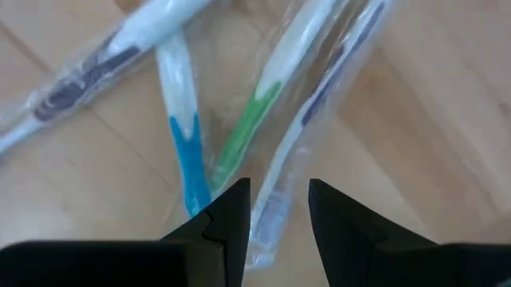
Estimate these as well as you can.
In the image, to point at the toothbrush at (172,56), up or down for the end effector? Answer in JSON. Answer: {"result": "up"}
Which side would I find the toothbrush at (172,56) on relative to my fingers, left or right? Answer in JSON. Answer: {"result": "left"}
